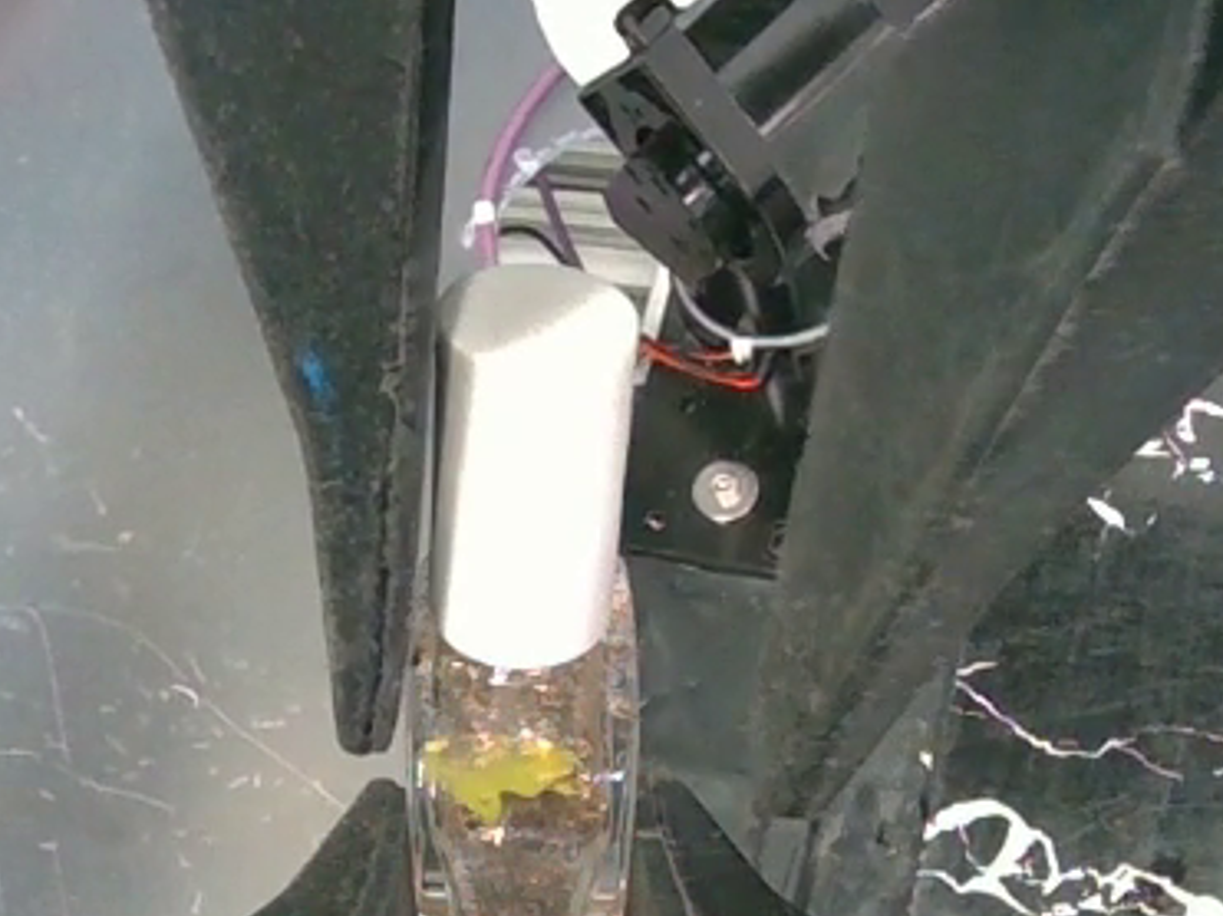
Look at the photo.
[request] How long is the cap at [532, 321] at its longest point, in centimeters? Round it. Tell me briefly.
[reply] Estimated 3 centimeters.
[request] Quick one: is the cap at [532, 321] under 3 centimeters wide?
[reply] Yes.
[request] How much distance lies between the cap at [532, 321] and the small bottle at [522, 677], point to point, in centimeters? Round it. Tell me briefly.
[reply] 3 centimeters
